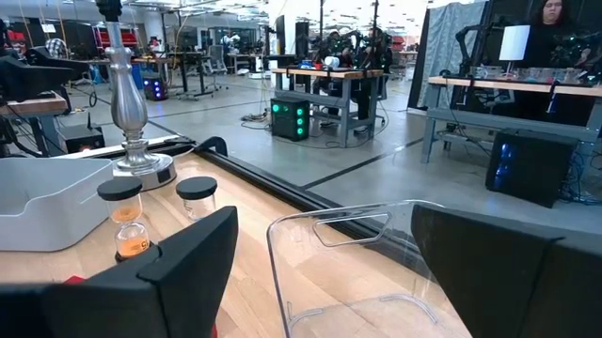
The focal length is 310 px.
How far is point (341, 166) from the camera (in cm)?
296.9
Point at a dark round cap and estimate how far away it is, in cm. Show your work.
Pixel: (122, 188)
Edges: (97, 189), (140, 189)
Span in pixels = 140 - 97 = 43 px
Real span ≈ 4.7 cm
Depth = focal length * real span / span in pixels = 310 * 4.7 / 43 = 33.9 cm
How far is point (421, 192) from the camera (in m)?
2.459
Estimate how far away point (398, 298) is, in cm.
31.9
